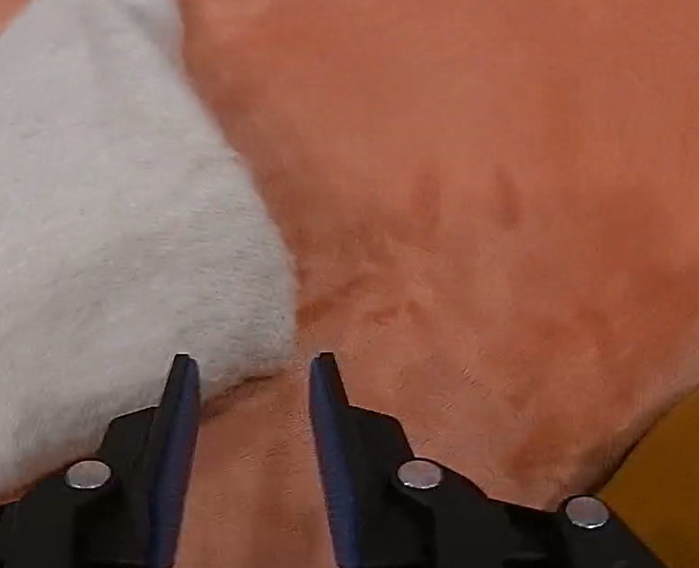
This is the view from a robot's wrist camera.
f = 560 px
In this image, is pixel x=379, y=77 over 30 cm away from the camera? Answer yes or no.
no
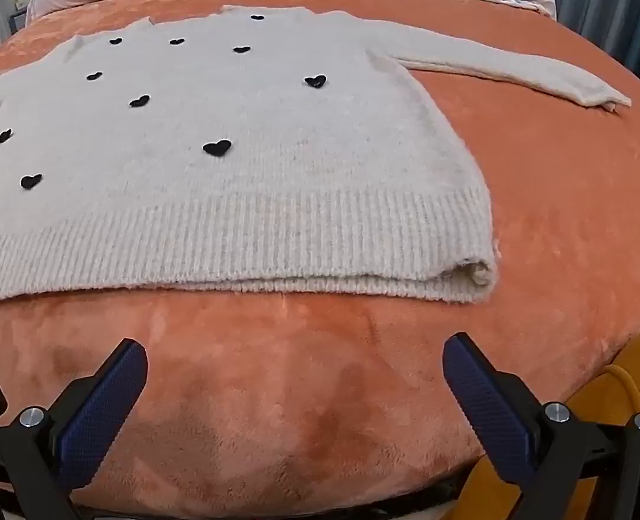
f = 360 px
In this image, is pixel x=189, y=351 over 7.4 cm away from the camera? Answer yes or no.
yes
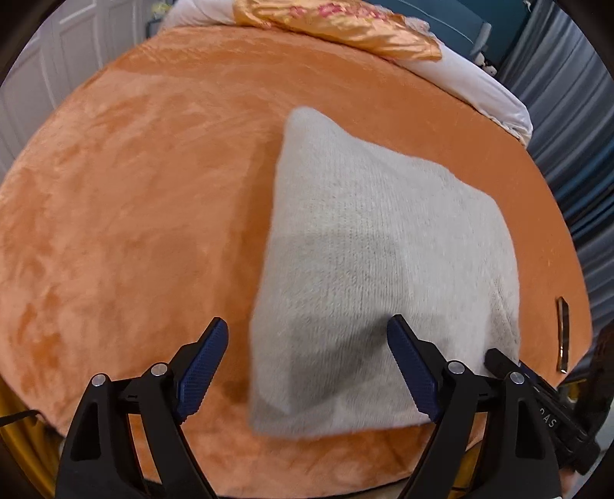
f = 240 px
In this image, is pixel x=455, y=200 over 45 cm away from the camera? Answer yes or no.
no
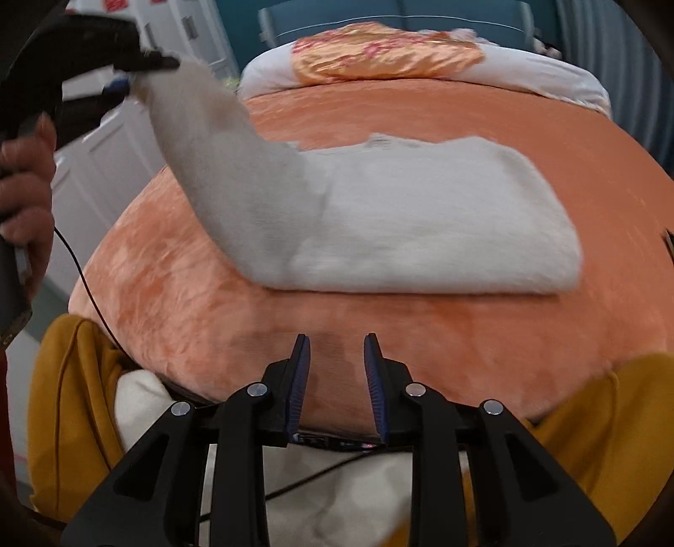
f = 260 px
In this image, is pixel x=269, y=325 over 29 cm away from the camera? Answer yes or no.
no
